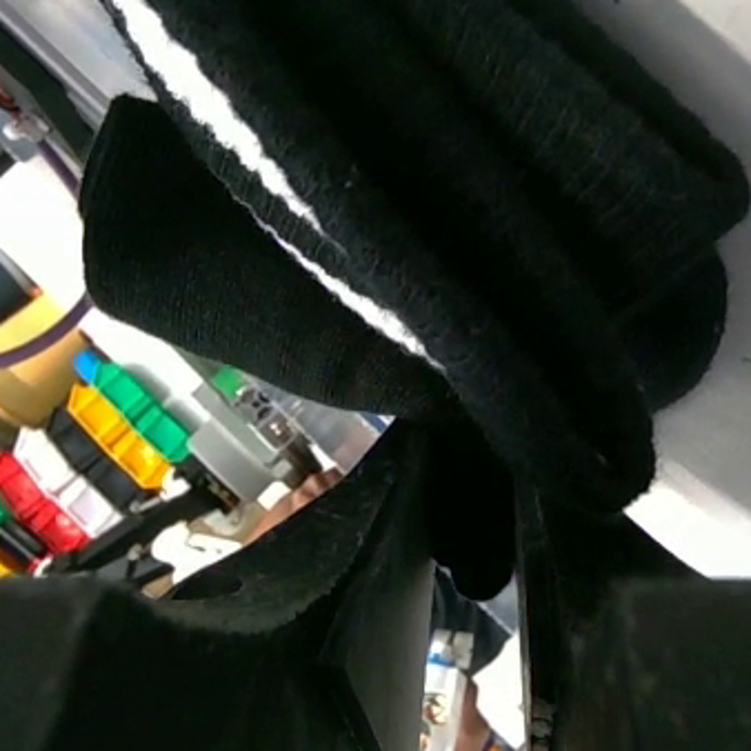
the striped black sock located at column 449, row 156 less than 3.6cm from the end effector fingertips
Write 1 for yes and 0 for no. 0
